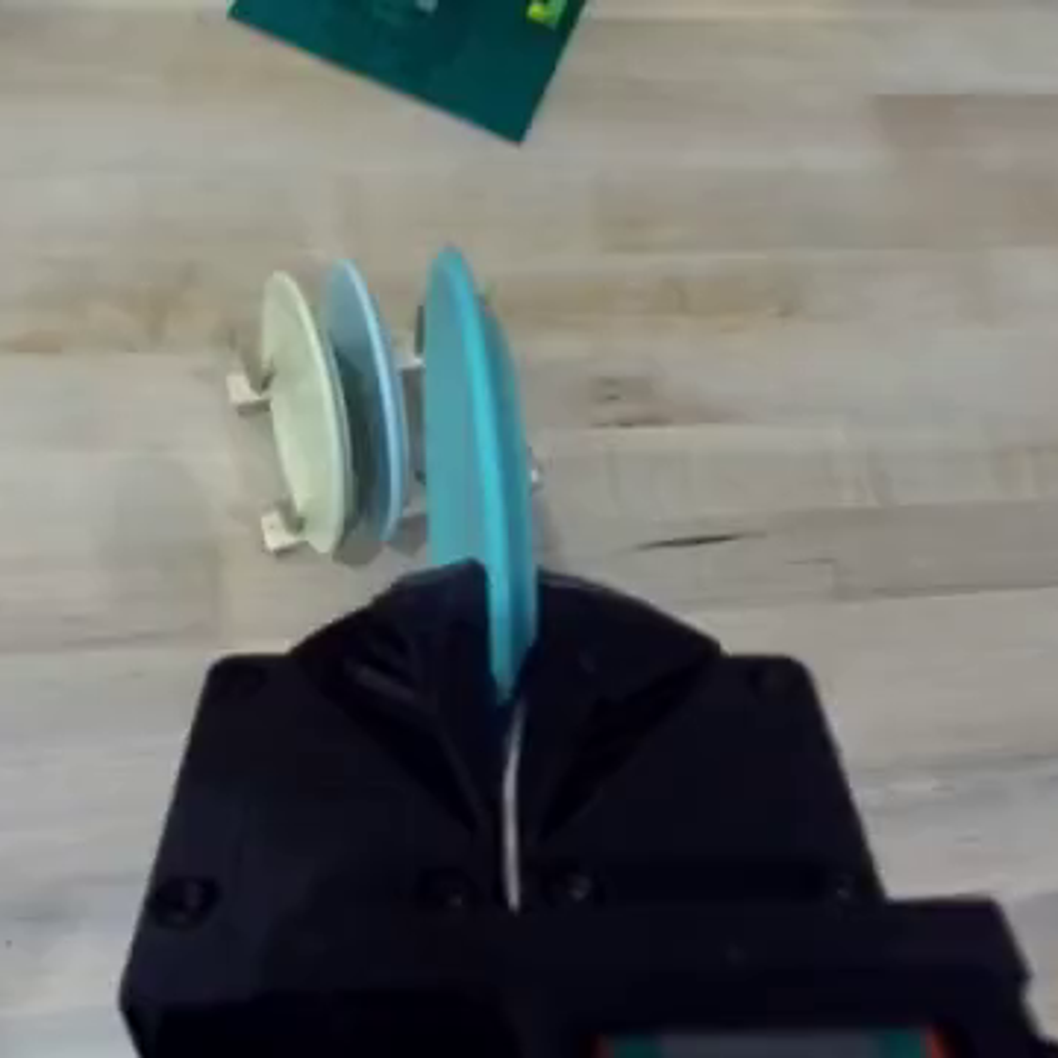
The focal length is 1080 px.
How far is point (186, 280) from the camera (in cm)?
50.6
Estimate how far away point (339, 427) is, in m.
0.38
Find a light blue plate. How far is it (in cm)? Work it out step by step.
Location: (357, 336)
Edges: (355, 267), (381, 542)
Apparent size = √((381 - 355)² + (542 - 267)²) = 276 px
Actual size ≈ 10.6 cm
Depth = focal length × actual size / apparent size = 1080 × 10.6 / 276 = 41.5 cm
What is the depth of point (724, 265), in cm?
54.5
